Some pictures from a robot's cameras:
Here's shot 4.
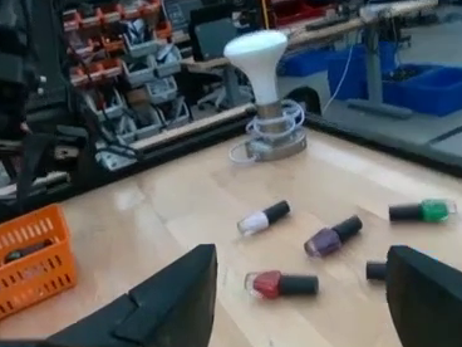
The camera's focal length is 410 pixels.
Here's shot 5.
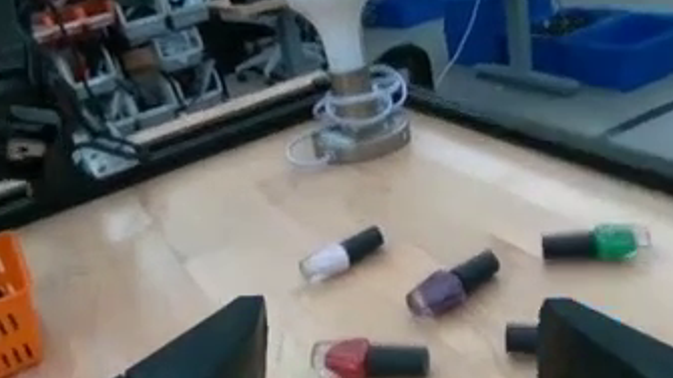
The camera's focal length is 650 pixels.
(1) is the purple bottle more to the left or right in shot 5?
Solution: right
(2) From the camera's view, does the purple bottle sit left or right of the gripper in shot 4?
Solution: right
